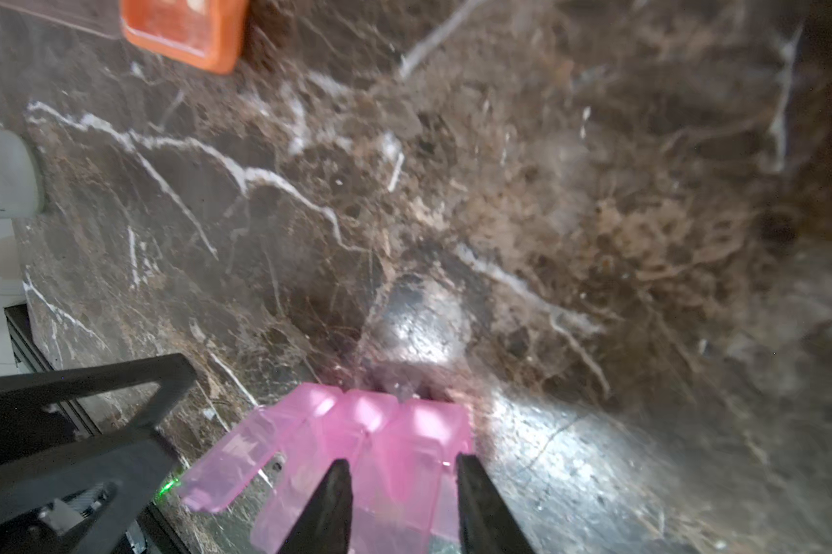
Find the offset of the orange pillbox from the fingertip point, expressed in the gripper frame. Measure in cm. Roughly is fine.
8 cm left, then 12 cm up, then 9 cm forward.

